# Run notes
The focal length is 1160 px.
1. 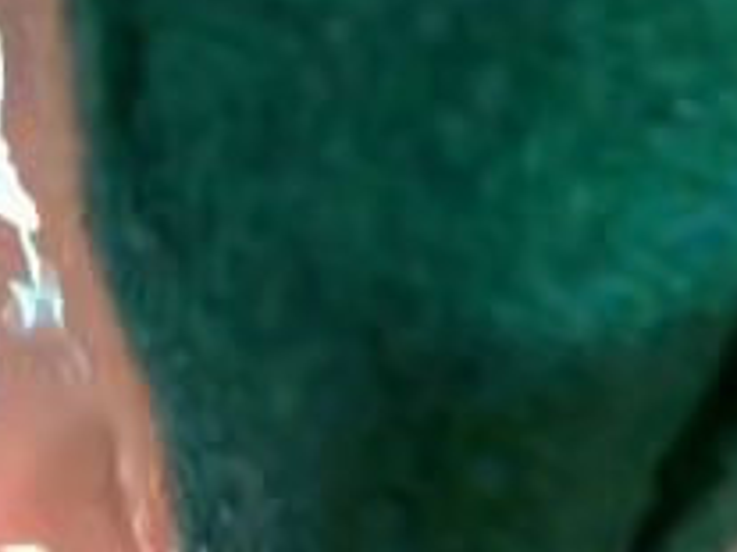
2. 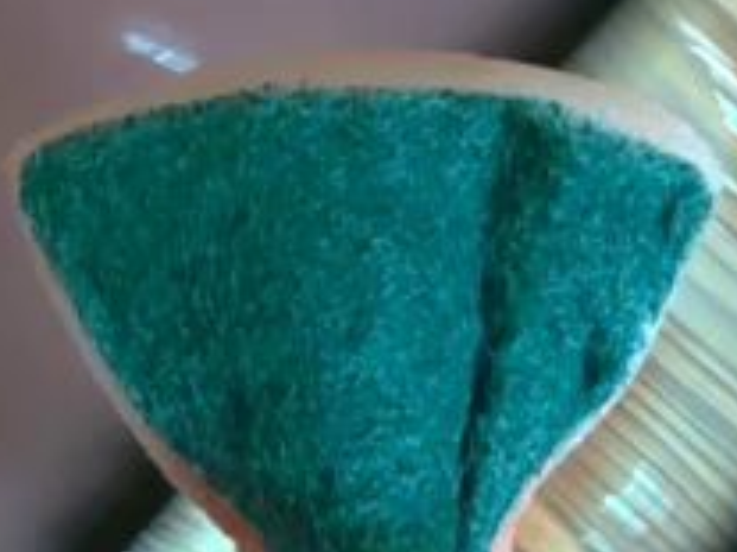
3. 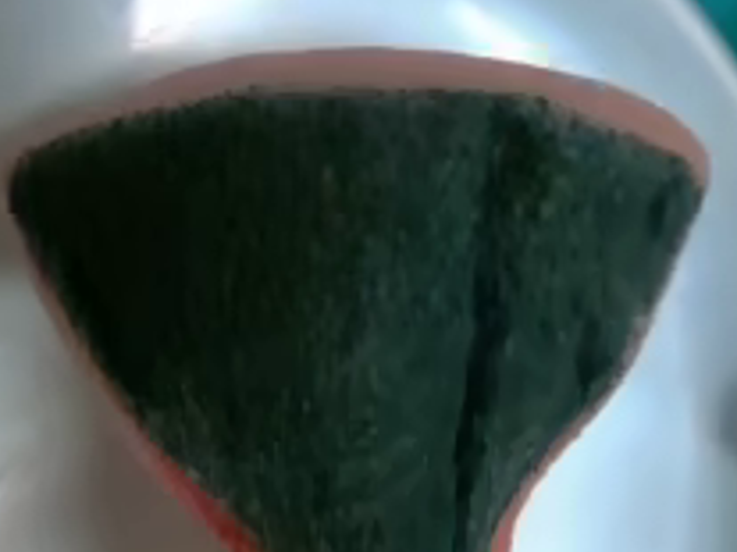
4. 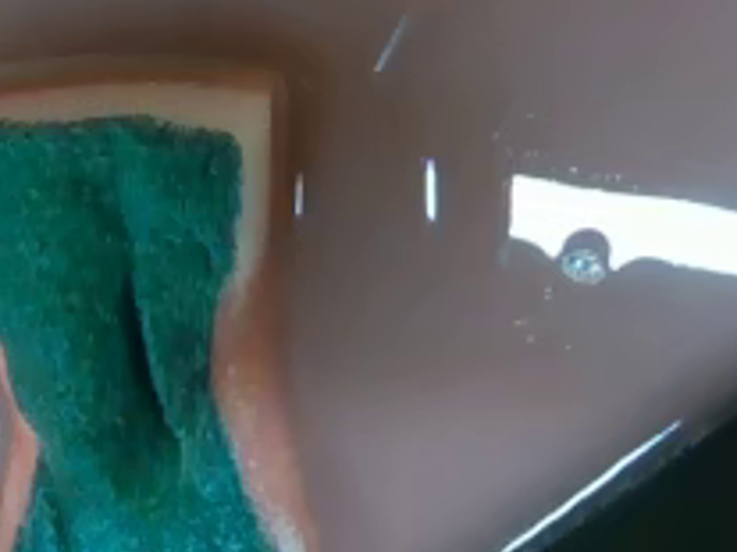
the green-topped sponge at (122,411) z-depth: 16 centimetres
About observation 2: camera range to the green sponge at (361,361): 9 centimetres
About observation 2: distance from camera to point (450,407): 9 centimetres
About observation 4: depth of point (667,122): 18 centimetres
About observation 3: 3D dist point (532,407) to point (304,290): 2 centimetres
